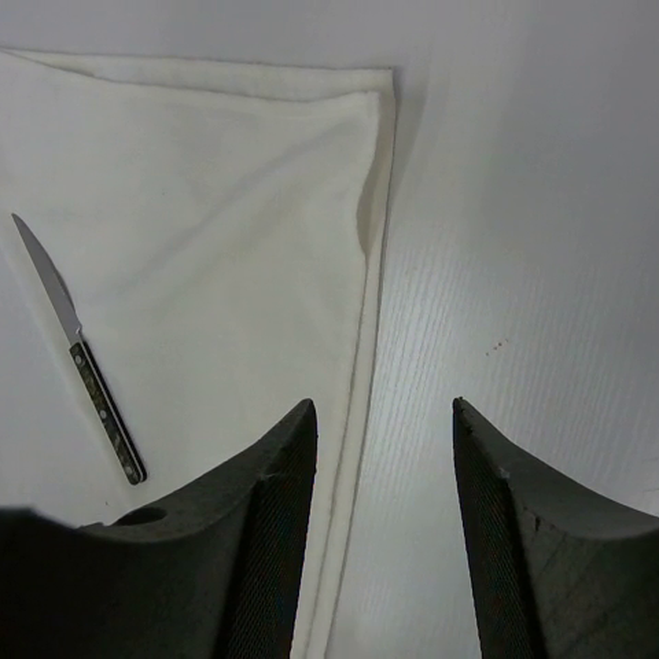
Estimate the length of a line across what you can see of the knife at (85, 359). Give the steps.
Actual size ≈ 21.8 cm
Endpoints: (27, 225), (138, 482)
Size in pixels = √((138 − 27)² + (482 − 225)²) = 280 px
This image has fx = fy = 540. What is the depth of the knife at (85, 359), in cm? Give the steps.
Depth = focal length × actual size / size in pixels = 540 × 21.8 / 280 = 42.0 cm
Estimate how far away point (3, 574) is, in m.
0.03
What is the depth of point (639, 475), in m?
0.24
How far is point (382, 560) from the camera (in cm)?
31.2
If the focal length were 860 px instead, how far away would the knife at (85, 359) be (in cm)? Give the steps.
Depth = focal length × actual size / size in pixels = 860 × 21.8 / 280 = 67.0 cm
